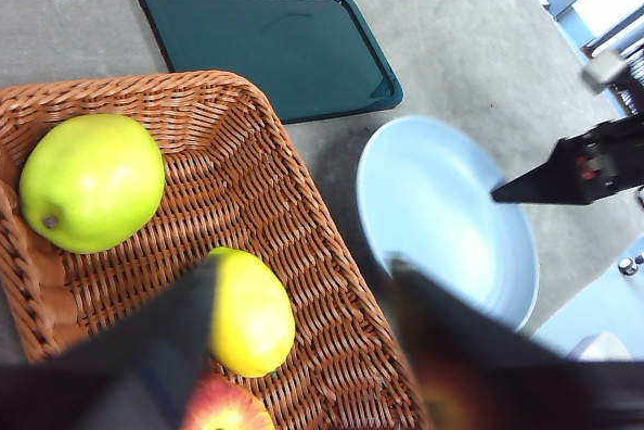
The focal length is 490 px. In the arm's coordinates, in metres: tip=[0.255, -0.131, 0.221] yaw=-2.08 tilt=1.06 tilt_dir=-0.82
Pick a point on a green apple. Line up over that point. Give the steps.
Green apple: at (93, 175)
Where the gripper would land: (130, 408)
Error right in the image ≈ -0.055 m
Error up in the image ≈ 0.091 m
Image right, in the arm's axes = (cos(yaw), sin(yaw)) = (cos(-2.08), sin(-2.08)) = (-0.487, -0.873)
Image up, in the arm's axes = (-sin(yaw), cos(yaw)) = (0.873, -0.487)
Move = error right × image right + error up × image up = -0.055 × (-0.487, -0.873) + 0.091 × (0.873, -0.487) = (0.106, 0.004) m
New position = tip + move = (0.255, -0.131) + (0.106, 0.004) = (0.361, -0.127) m
Distance to move = √(0.106² + 0.004²) = 0.106 m
Lined up before the move (within 0.02 m)? 0.106 ≥ 0.02, so no
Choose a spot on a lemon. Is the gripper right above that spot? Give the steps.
Lemon: at (252, 326)
Where the gripper would land: (130, 408)
Error right in the image ≈ 0.046 m
Error up in the image ≈ 0.035 m
Image right, in the arm's axes = (cos(yaw), sin(yaw)) = (cos(-2.08), sin(-2.08)) = (-0.487, -0.873)
Image up, in the arm's axes = (-sin(yaw), cos(yaw)) = (0.873, -0.487)
Move = error right × image right + error up × image up = 0.046 × (-0.487, -0.873) + 0.035 × (0.873, -0.487) = (0.008, -0.057) m
New position = tip + move = (0.255, -0.131) + (0.008, -0.057) = (0.263, -0.188) m
Distance to move = √(0.008² + (-0.057)²) = 0.058 m
Lined up (within 0.02 m)? 0.058 ≥ 0.02, so no
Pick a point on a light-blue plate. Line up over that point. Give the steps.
Light-blue plate: at (428, 207)
Where the gripper would land: (130, 408)
Error right in the image ≈ 0.254 m
Error up in the image ≈ 0.202 m
Image right, in the arm's axes = (cos(yaw), sin(yaw)) = (cos(-2.08), sin(-2.08)) = (-0.487, -0.873)
Image up, in the arm's axes = (-sin(yaw), cos(yaw)) = (0.873, -0.487)
Move = error right × image right + error up × image up = 0.254 × (-0.487, -0.873) + 0.202 × (0.873, -0.487) = (0.053, -0.320) m
New position = tip + move = (0.255, -0.131) + (0.053, -0.320) = (0.308, -0.451) m
Distance to move = √(0.053² + (-0.320)²) = 0.324 m
Lined up before the move (within 0.02 m)? 0.324 ≥ 0.02, so no
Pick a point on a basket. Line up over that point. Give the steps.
Basket: at (240, 190)
Where the gripper would land: (130, 408)
Error right in the image ≈ 0.047 m
Error up in the image ≈ 0.150 m
Image right, in the arm's axes = (cos(yaw), sin(yaw)) = (cos(-2.08), sin(-2.08)) = (-0.487, -0.873)
Image up, in the arm's axes = (-sin(yaw), cos(yaw)) = (0.873, -0.487)
Move = error right × image right + error up × image up = 0.047 × (-0.487, -0.873) + 0.150 × (0.873, -0.487) = (0.108, -0.114) m
New position = tip + move = (0.255, -0.131) + (0.108, -0.114) = (0.363, -0.245) m
Distance to move = √(0.108² + (-0.114)²) = 0.157 m
Lined up before the move (within 0.02 m)? 0.157 ≥ 0.02, so no
